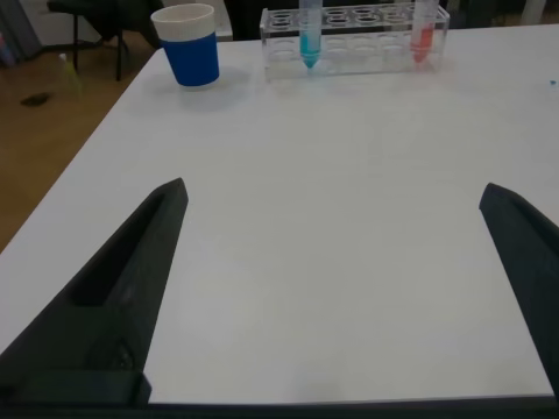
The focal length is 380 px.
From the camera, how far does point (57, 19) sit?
2.71 m

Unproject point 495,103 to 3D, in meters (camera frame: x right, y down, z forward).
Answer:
(0.255, -0.126, 0.426)

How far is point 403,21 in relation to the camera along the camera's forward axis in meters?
0.50

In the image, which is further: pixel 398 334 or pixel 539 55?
pixel 539 55

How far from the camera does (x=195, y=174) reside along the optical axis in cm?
37.3

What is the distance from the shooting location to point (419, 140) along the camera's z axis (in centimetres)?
38.4

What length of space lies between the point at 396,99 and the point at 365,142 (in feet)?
0.34

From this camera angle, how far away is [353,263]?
0.909ft

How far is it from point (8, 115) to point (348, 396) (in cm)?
249.5

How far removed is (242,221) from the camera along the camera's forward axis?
0.32 m

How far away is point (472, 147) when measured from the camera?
0.37 m

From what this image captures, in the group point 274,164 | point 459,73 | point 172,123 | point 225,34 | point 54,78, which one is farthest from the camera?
point 54,78

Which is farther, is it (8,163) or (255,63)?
(8,163)

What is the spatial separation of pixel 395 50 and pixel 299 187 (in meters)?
0.28

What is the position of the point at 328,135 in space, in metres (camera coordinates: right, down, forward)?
(0.054, -0.080, 0.405)

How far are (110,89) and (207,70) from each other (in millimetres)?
2033

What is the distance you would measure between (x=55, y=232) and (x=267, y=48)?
0.33 m

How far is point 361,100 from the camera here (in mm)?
453

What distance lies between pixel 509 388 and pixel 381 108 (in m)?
0.32

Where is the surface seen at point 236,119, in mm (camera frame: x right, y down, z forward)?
(-49, -106, 446)

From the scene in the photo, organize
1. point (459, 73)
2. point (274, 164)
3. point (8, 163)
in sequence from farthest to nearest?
1. point (8, 163)
2. point (459, 73)
3. point (274, 164)

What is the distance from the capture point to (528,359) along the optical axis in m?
0.21

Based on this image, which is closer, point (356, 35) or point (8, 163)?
point (356, 35)
